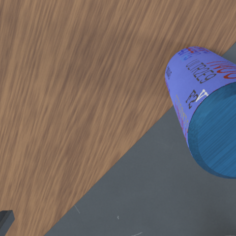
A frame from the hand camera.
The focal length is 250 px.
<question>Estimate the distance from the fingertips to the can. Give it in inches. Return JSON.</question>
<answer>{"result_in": 2.3}</answer>
